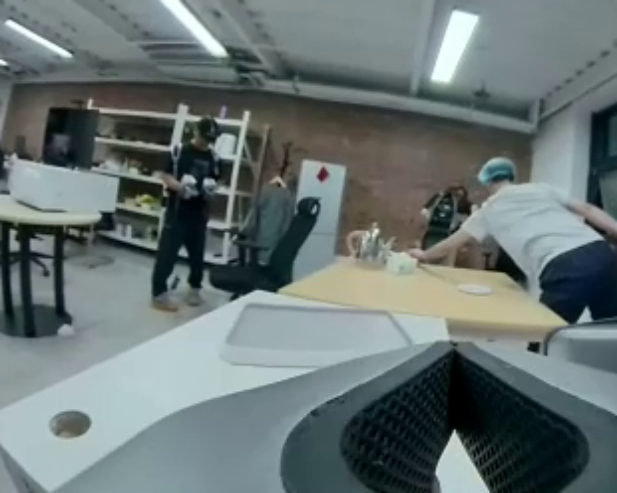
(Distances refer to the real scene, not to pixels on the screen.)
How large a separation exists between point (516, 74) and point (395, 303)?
323.0cm

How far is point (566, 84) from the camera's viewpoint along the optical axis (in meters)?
2.17

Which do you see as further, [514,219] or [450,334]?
[514,219]

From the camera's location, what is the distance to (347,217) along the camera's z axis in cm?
417.0

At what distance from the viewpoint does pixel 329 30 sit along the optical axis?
9.342 feet

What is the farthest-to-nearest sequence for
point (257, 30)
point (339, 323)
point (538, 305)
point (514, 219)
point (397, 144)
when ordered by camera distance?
point (397, 144) → point (257, 30) → point (514, 219) → point (538, 305) → point (339, 323)

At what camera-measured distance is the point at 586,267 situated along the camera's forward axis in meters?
0.90

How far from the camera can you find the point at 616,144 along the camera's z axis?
188.9 centimetres

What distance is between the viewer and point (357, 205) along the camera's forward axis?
13.489 feet

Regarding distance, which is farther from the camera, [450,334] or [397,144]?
[397,144]

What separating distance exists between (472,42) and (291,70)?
271.8 cm

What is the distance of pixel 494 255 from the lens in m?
3.48

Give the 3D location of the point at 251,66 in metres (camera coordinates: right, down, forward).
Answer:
(-0.923, -2.334, 3.883)

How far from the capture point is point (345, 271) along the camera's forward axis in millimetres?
1482

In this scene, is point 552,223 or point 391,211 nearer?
point 552,223

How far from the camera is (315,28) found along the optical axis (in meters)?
2.88

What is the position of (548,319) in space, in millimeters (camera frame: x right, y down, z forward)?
(793, 298, 824)

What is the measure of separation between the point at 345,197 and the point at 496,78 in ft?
8.28

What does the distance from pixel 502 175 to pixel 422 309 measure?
97.8 centimetres

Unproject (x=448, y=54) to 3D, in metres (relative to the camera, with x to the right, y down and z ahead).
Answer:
(1.071, -1.657, 2.055)

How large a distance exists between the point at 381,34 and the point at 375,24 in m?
0.18

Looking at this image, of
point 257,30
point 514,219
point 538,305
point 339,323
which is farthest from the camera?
point 257,30

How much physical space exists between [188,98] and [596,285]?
5447 mm
